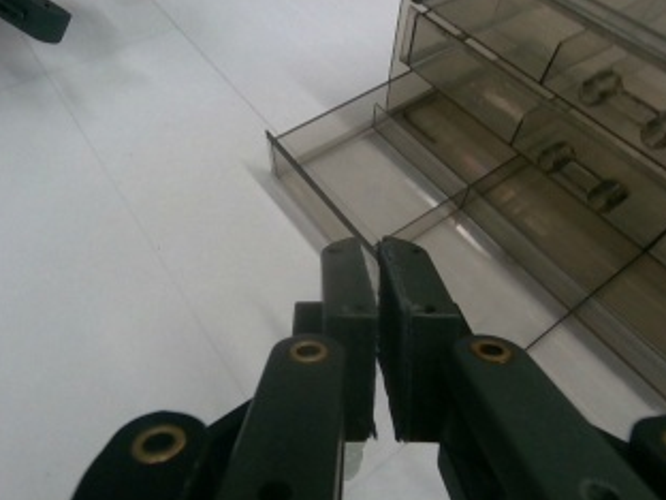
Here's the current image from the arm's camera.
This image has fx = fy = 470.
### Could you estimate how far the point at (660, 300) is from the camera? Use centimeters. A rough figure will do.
approximately 21 cm

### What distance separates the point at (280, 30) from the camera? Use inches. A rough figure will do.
approximately 13 in

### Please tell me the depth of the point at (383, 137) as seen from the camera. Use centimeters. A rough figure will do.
approximately 27 cm

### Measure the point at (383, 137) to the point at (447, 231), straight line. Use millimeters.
approximately 71 mm

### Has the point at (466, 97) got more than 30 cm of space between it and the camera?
no

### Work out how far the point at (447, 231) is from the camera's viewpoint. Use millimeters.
approximately 234 mm

